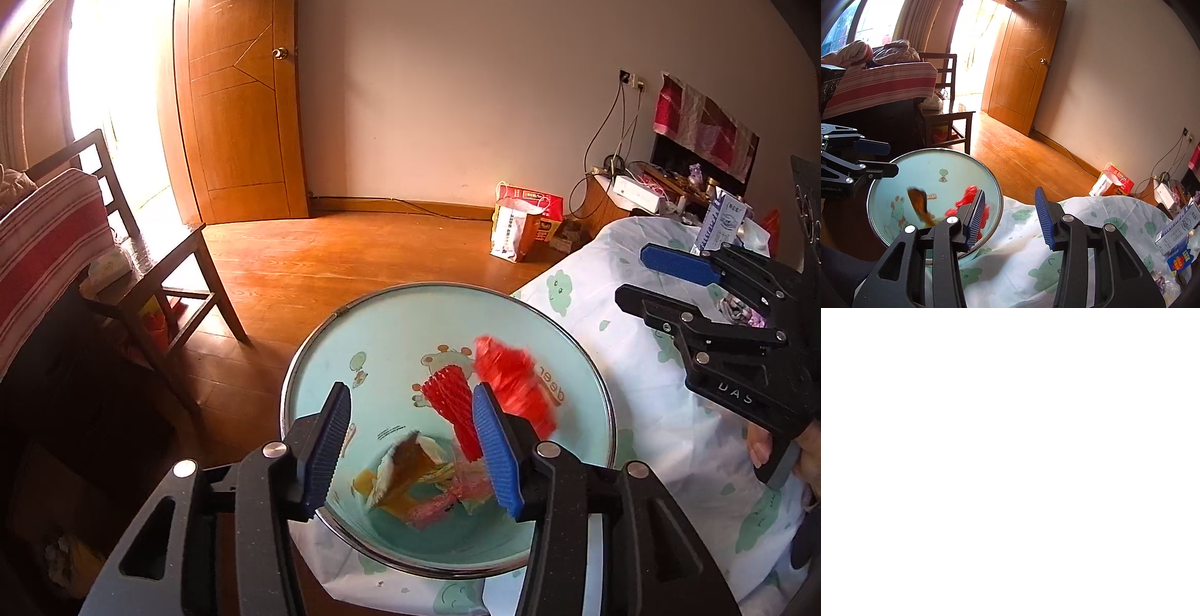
The front-to-back separation from the point at (1059, 255) back to the point at (1089, 63) is 1.016 metres.
The front-to-back separation from the point at (1111, 147) back to the point at (1024, 62) is 0.253 metres.
The front-to-back separation from the point at (963, 182) back to the point at (977, 69) is 2.722 metres.
The distance from the camera to the point at (952, 163) is 0.291 metres.
